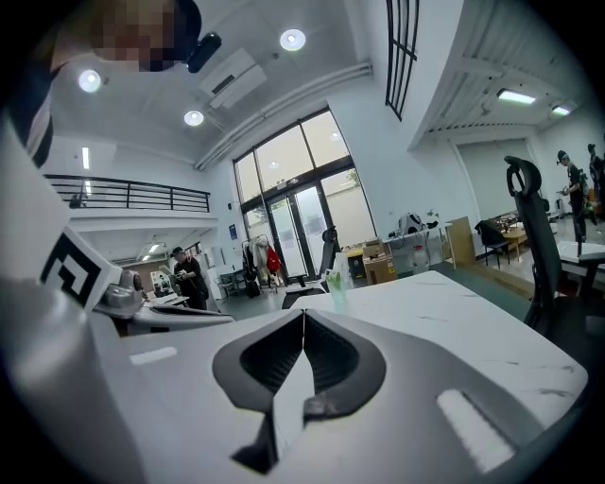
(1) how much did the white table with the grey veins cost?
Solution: i can't tell its price from a photo.
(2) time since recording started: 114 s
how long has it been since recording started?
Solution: 114 seconds
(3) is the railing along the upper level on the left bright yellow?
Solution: no, that railing is black.
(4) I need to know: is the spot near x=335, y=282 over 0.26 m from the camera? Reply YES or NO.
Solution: YES
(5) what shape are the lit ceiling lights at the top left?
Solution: they're round.
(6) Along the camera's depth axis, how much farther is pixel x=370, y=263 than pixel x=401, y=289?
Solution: Roughly 1.7 m.
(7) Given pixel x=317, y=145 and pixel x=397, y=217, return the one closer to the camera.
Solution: Pixel x=397, y=217 is nearer the lens.
